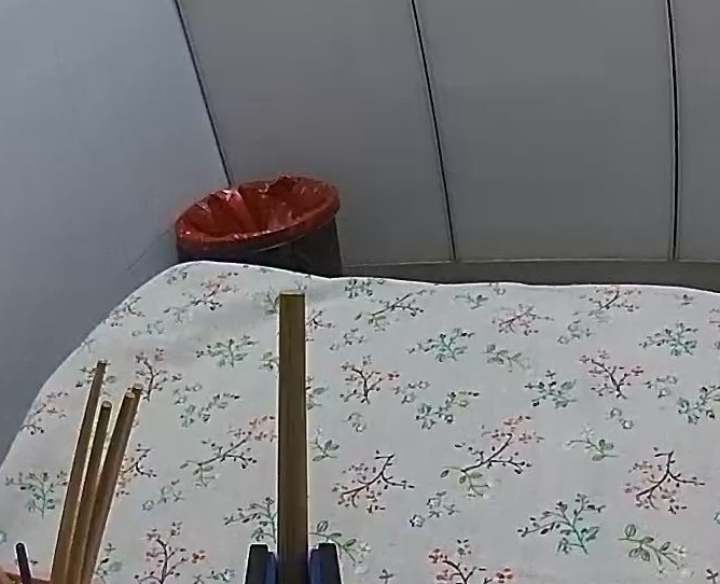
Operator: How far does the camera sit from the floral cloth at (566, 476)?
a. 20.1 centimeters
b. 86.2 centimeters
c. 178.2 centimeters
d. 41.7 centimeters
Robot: d
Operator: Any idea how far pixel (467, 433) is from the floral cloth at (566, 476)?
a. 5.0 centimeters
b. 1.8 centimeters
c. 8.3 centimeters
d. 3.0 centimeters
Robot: c
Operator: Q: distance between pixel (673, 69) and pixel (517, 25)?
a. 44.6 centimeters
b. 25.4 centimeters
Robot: b
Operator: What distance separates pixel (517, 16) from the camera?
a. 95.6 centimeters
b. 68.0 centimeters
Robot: a
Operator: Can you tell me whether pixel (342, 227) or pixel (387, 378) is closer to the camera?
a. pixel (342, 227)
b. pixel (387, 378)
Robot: b
